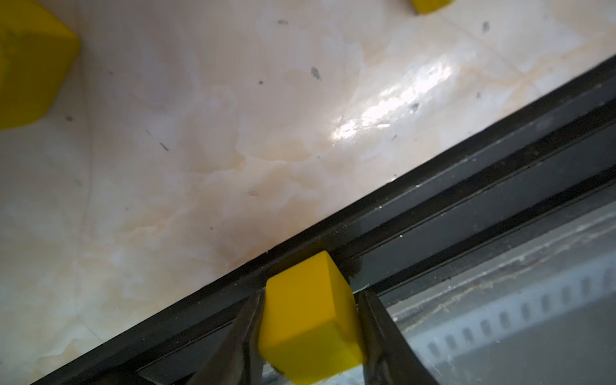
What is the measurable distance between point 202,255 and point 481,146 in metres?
0.12

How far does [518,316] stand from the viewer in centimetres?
12.6

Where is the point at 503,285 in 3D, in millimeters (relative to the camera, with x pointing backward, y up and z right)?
(-112, -50, 101)

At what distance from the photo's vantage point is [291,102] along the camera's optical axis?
70 mm

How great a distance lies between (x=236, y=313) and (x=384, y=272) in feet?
0.26

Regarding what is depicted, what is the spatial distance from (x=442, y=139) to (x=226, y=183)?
3.21 inches

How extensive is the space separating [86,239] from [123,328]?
5.4 cm

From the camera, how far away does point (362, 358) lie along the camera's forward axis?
7.8 centimetres

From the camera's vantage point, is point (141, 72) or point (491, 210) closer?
point (141, 72)

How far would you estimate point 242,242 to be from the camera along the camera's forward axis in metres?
0.09

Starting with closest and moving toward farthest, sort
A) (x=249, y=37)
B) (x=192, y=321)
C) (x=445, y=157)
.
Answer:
(x=249, y=37), (x=445, y=157), (x=192, y=321)

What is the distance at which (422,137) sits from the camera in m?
0.08

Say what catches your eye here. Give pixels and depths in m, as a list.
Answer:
- yellow cube (308,319): 0.074 m

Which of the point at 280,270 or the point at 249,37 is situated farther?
the point at 280,270

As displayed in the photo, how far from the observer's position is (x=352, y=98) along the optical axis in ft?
0.23

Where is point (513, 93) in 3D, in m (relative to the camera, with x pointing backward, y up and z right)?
(-0.075, 0.030, 0.071)

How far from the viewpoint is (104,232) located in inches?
3.32

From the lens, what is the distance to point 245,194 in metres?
0.08
